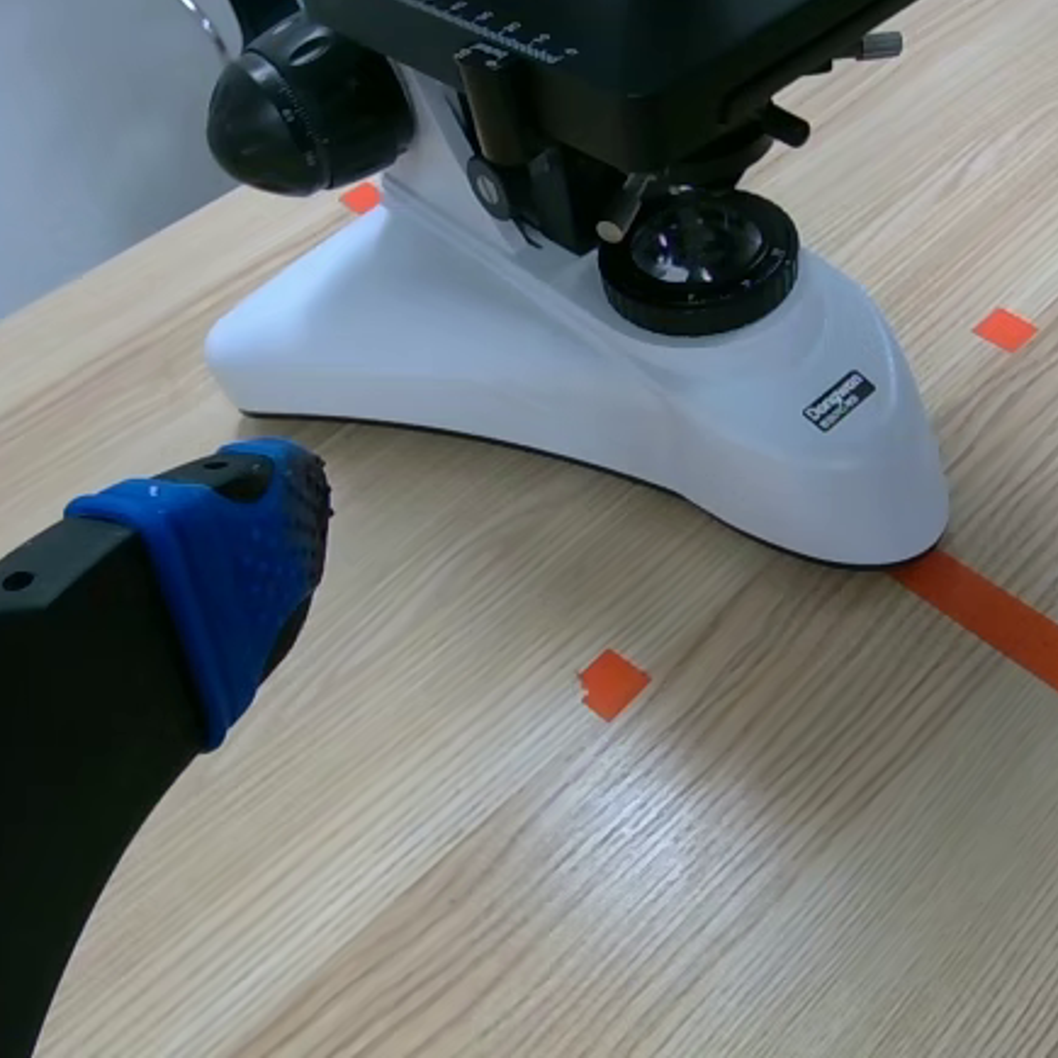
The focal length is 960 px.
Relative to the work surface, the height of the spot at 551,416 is 4.0cm.
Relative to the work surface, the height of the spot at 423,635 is 0.0cm.
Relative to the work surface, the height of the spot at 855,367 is 5.7cm.
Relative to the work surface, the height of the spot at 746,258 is 8.6cm.
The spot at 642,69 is 18.4cm above the work surface.
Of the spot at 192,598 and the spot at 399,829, the spot at 399,829 is lower.
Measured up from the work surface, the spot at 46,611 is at 21.9cm.
